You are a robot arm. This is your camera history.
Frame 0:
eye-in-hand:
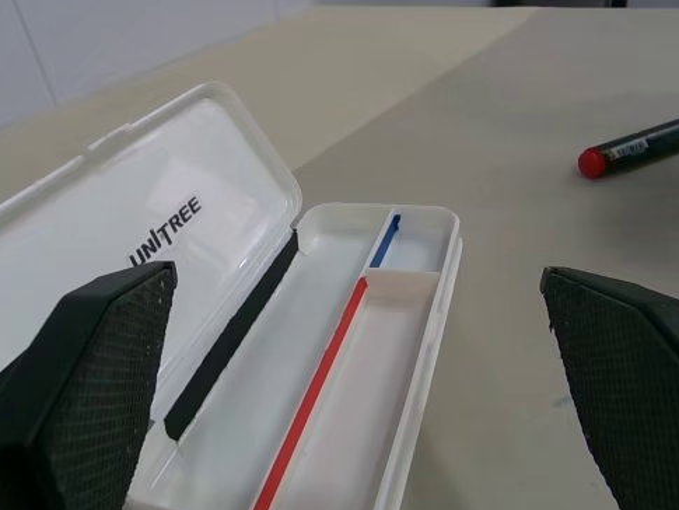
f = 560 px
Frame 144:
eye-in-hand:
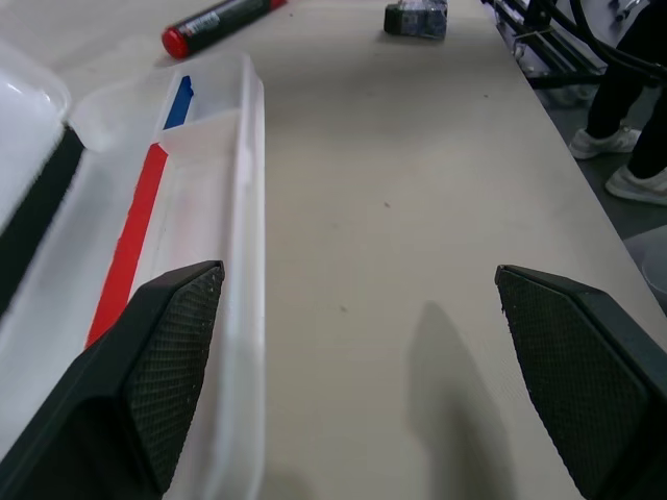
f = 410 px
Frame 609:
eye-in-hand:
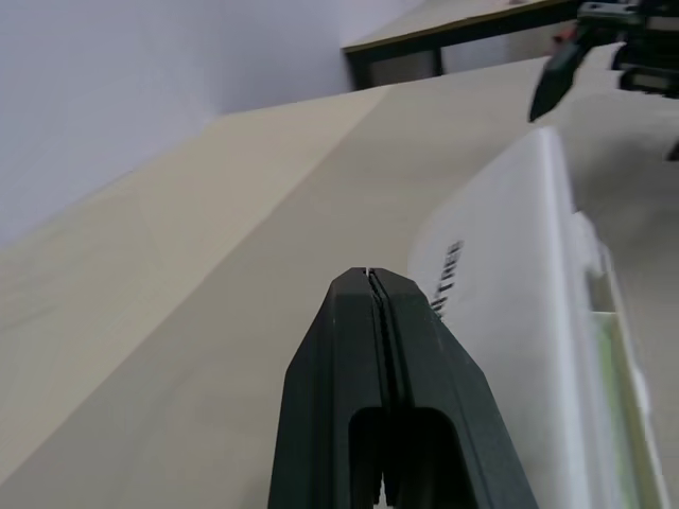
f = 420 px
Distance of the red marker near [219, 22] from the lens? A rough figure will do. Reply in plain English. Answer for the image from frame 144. 27 centimetres from the camera.
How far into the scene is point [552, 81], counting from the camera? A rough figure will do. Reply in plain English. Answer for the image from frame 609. Roughly 26 centimetres from the viewpoint.
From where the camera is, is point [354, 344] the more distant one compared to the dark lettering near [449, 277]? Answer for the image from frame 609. no
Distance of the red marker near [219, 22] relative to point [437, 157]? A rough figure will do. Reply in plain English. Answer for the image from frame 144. I get 19 centimetres.
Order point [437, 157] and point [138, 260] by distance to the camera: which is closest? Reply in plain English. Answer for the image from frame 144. It looks like point [138, 260] is nearer.
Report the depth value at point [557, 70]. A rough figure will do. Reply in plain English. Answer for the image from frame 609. 25 centimetres.
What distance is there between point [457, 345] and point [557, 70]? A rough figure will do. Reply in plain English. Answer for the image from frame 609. Straight line: 25 centimetres.
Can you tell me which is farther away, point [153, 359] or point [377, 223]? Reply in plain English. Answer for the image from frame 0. Point [377, 223] is more distant.
